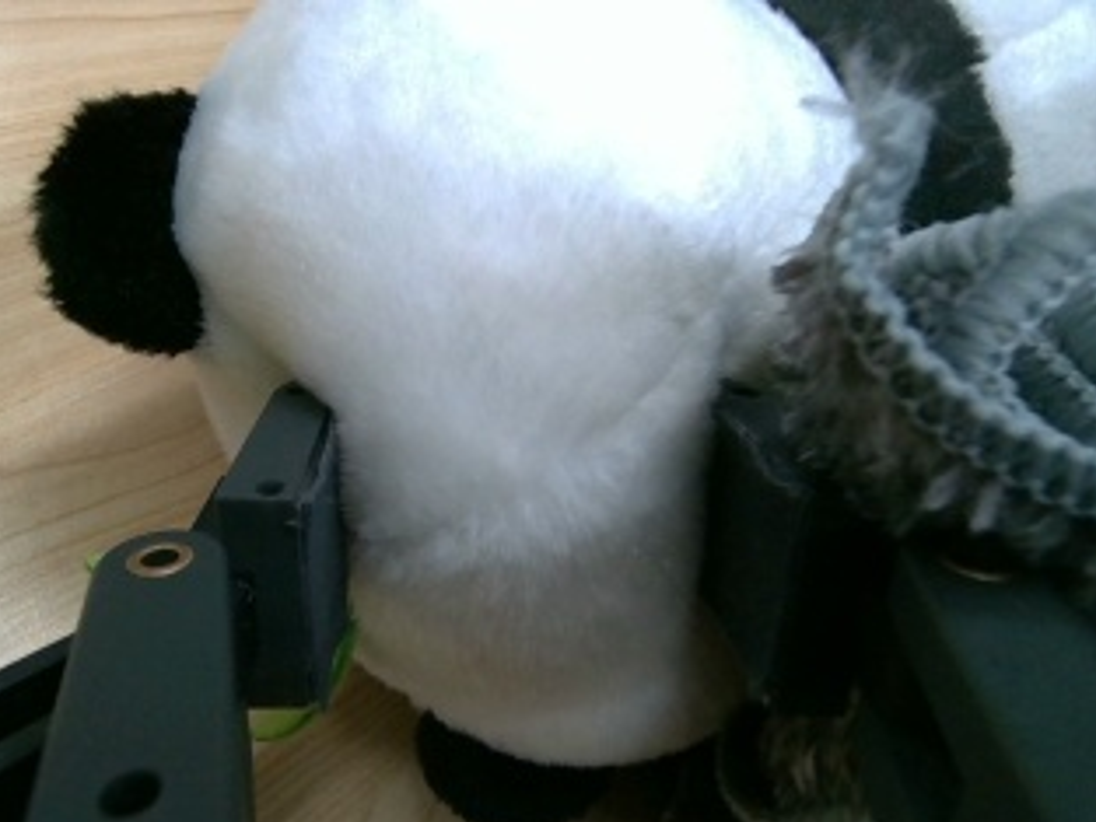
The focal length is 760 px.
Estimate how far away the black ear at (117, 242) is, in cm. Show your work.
Physical size ≈ 3.0 cm
Opposite edges: (113, 101), (121, 342)
Size in pixels = √((121 - 113)² + (342 - 101)²) = 241 px
Distance = focal length × physical size / size in pixels = 760 × 3.0 / 241 = 9.5 cm
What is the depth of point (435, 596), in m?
0.094
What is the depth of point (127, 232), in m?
0.094
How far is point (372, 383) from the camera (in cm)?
8.6
